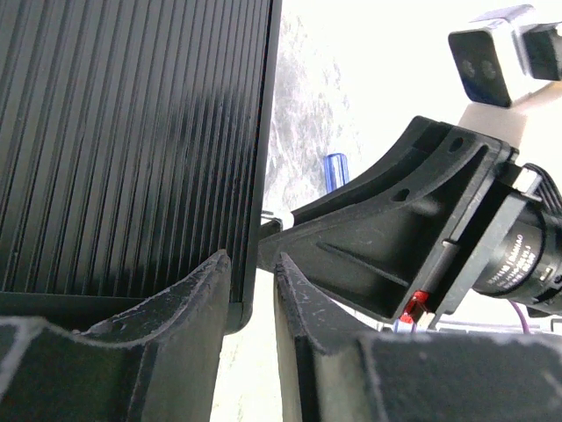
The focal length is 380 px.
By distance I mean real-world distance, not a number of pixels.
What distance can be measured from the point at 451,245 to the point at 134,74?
155mm

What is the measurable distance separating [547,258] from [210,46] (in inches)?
7.63

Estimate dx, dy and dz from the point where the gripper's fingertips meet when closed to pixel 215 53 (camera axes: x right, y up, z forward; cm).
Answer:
(-1.4, 8.3, 0.7)

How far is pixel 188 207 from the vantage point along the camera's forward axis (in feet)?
0.445

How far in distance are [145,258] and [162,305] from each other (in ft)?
0.113

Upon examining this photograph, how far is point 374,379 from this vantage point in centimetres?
3.4

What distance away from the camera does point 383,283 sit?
0.202 m

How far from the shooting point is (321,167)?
0.390m

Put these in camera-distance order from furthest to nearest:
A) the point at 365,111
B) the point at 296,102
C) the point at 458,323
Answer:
1. the point at 458,323
2. the point at 365,111
3. the point at 296,102

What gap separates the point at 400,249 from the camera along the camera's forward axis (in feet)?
0.638

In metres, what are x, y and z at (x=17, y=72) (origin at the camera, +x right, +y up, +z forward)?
(-0.064, 0.034, 0.089)

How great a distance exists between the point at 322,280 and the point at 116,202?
0.404 ft

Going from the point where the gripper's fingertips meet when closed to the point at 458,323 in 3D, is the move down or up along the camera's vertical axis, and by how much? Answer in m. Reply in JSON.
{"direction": "down", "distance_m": 0.197}

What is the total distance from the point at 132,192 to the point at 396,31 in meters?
0.428

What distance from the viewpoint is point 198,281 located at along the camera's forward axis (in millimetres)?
107

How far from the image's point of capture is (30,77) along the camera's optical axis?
0.301ft

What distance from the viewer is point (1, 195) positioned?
8.5 centimetres

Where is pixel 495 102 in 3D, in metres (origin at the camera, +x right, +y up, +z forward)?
(0.111, 0.056, 0.200)

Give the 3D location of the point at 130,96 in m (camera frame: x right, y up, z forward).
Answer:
(-0.046, 0.035, 0.113)

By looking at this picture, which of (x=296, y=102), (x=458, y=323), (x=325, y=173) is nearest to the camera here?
(x=296, y=102)

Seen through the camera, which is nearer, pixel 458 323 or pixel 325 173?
pixel 325 173

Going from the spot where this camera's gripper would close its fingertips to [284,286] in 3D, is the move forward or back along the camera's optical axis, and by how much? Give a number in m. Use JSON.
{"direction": "back", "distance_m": 0.043}

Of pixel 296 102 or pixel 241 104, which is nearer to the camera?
pixel 241 104

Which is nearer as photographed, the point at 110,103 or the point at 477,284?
the point at 110,103

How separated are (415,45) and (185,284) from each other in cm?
44.6

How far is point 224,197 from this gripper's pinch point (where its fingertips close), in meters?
0.027

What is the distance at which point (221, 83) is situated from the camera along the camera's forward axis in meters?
0.158
